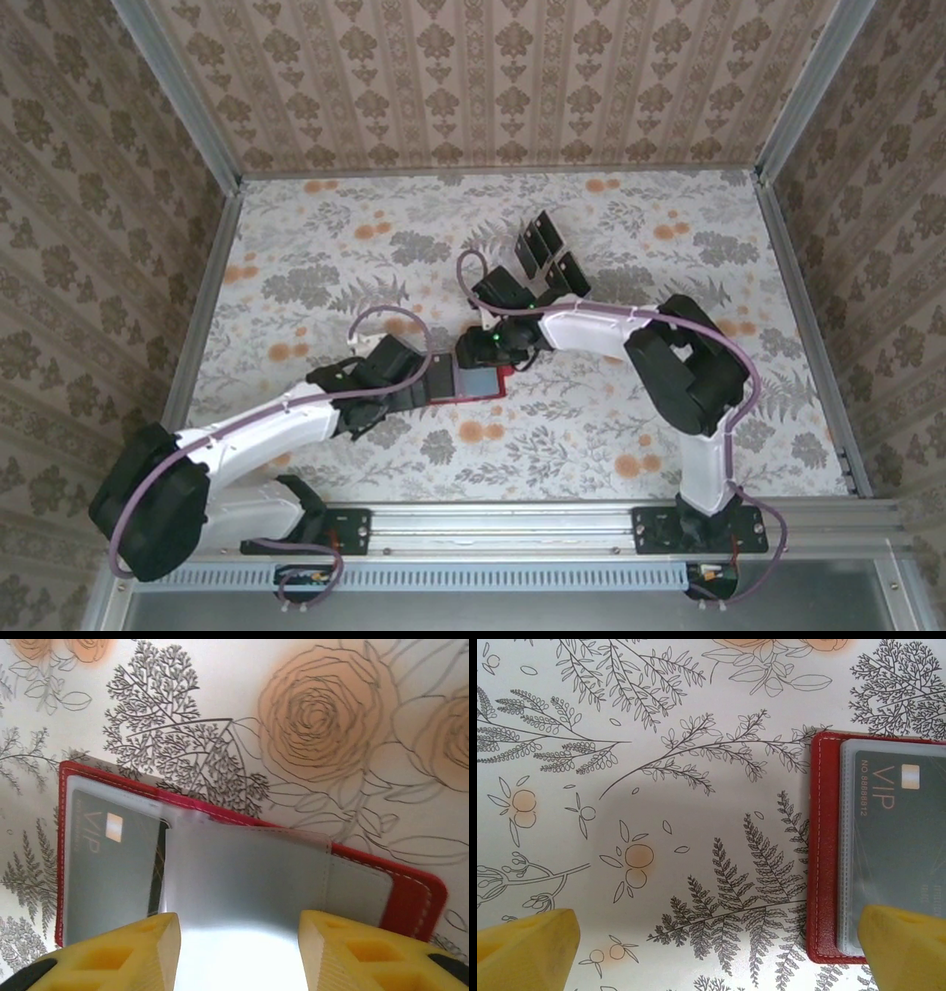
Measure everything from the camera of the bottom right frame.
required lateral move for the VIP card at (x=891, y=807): right
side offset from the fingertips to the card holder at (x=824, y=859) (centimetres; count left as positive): -4.8
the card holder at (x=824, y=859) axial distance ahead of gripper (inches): 1.5
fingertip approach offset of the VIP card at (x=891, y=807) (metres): 0.046
